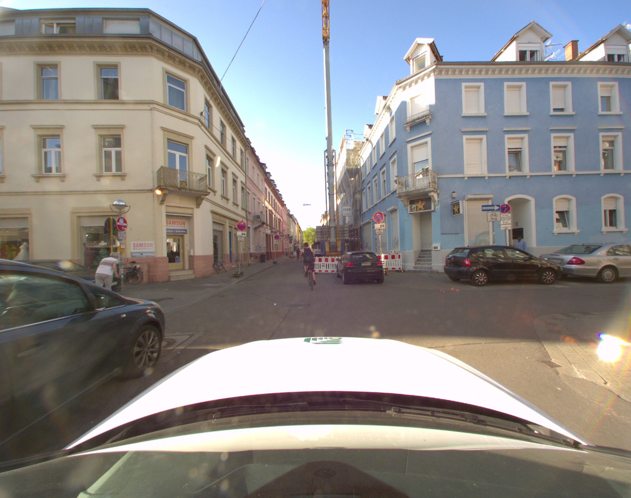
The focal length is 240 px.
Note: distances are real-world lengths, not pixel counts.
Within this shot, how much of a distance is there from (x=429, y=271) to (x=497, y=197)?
17.9 ft

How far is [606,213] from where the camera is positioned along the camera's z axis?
43.3 ft

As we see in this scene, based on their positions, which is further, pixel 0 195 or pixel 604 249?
pixel 0 195

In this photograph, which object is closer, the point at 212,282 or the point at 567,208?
the point at 212,282

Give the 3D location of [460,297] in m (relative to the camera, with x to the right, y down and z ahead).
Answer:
(3.89, 1.37, 6.54)

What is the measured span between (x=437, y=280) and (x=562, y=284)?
13.2ft

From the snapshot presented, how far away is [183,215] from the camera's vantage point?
13078mm

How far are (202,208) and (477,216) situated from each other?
15416 millimetres

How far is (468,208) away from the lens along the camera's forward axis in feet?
41.7

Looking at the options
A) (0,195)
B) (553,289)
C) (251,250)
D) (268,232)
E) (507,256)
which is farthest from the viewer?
(268,232)

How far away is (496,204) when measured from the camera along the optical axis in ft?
41.8

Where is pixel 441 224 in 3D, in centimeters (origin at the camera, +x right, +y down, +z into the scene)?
(652, -121, 1267)

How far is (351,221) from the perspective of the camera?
26166 millimetres

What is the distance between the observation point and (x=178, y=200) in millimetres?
12766

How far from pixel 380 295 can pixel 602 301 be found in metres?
5.25

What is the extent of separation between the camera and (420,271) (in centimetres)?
1299

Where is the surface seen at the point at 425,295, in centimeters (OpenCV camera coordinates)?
(311, 140, 695)

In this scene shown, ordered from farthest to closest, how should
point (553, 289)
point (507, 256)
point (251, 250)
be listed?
1. point (251, 250)
2. point (507, 256)
3. point (553, 289)

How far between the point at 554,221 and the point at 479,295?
414 inches

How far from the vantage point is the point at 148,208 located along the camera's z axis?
12.0 meters

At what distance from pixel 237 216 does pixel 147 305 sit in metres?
18.3

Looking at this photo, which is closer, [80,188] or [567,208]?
[80,188]

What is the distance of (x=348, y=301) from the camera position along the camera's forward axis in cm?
665
